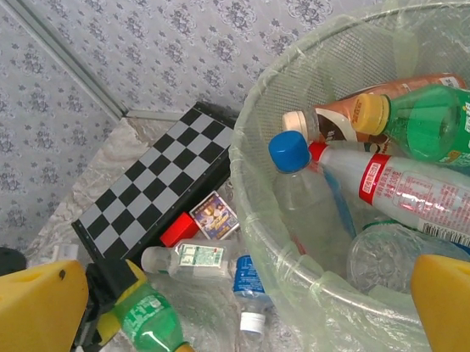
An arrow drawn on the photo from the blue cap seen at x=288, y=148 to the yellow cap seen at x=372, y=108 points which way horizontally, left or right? Right.
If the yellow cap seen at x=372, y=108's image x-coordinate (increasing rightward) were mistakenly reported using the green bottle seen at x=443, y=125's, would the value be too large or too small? Too large.
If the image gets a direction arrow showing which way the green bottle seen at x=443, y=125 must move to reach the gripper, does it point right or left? Left.
